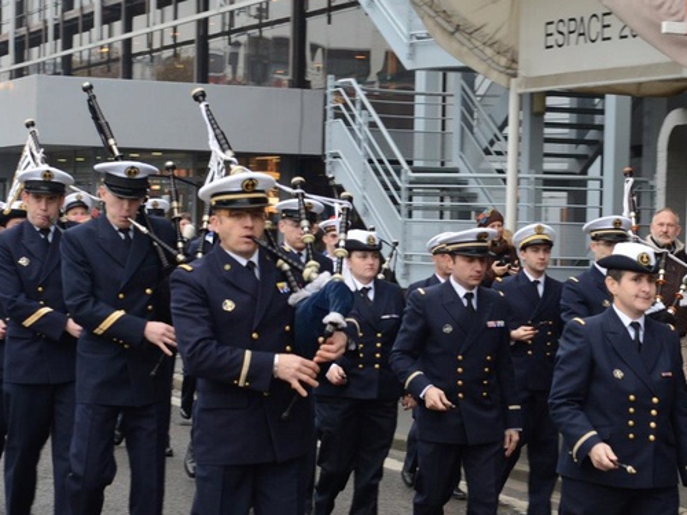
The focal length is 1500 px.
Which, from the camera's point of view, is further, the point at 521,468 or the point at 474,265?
the point at 521,468

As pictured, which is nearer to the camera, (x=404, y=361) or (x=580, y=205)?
(x=404, y=361)

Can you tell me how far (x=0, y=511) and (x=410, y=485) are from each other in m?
3.09

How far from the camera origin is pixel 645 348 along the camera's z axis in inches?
254

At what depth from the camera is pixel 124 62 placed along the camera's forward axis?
36.4m

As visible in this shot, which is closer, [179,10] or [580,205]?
[580,205]

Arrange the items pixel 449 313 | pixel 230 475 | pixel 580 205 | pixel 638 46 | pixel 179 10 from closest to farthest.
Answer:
1. pixel 230 475
2. pixel 449 313
3. pixel 638 46
4. pixel 580 205
5. pixel 179 10

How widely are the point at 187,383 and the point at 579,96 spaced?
9685mm

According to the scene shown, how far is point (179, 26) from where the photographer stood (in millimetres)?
33701

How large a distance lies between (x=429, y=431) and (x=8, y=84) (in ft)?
75.8

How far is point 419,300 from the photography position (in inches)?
316

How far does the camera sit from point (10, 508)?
872 cm

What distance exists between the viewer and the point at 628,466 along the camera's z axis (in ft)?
20.6

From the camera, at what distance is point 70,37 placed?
40492 millimetres

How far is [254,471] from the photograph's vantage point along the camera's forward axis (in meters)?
6.21

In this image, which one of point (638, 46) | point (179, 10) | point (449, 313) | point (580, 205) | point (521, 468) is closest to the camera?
point (449, 313)

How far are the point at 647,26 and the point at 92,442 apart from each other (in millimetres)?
7352

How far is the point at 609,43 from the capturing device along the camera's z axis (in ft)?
49.4

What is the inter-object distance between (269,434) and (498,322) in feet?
7.27

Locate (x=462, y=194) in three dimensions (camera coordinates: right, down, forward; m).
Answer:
(1.61, -0.86, 20.24)

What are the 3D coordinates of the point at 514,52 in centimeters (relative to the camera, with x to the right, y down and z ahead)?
(194, -232, 1691)

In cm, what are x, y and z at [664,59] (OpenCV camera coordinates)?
(309, -191, 1431)

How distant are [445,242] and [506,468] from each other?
4.32 feet
